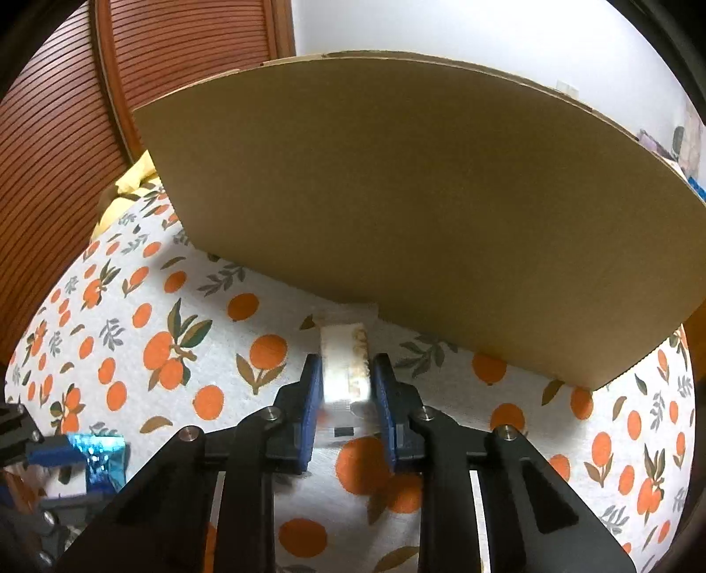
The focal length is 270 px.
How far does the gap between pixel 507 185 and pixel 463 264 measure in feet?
0.12

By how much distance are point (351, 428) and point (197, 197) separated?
0.480 ft

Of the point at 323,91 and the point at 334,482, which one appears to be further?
the point at 334,482

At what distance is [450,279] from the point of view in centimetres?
9.8

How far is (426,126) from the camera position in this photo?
0.06 m

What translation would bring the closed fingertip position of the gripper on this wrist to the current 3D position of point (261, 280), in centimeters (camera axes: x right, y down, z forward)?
(-5.4, -4.4, 3.7)

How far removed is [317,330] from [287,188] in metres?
0.07

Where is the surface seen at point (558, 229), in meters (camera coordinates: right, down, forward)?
(0.062, -0.018, 0.059)

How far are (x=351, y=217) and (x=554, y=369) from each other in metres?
0.13

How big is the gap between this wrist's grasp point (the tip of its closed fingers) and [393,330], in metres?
0.03

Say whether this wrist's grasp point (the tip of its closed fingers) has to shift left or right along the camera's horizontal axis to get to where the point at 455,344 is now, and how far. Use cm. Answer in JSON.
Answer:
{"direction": "right", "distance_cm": 5.6}

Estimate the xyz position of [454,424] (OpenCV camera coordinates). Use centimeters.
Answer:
(3.4, 4.1, 7.2)

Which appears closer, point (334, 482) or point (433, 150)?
point (433, 150)

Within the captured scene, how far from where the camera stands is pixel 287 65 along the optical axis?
0.186ft

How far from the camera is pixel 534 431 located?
0.10 m

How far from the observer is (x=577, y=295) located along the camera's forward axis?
0.232 ft

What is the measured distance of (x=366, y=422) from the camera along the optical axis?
0.11m

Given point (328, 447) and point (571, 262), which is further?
point (328, 447)

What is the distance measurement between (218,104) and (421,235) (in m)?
0.09

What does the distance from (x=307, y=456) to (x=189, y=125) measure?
0.14 metres

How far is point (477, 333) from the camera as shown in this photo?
0.12 m

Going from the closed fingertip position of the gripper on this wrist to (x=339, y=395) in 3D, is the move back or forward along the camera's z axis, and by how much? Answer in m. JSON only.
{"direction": "back", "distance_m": 0.023}

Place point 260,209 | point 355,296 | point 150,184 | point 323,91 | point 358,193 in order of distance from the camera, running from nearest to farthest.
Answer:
point 323,91, point 358,193, point 260,209, point 355,296, point 150,184

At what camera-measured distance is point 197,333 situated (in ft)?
0.47

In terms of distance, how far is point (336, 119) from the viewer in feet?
0.22

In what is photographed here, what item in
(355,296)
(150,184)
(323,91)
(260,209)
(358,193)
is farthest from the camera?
(150,184)

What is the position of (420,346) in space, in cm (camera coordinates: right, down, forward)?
(3.8, 2.8, 13.3)
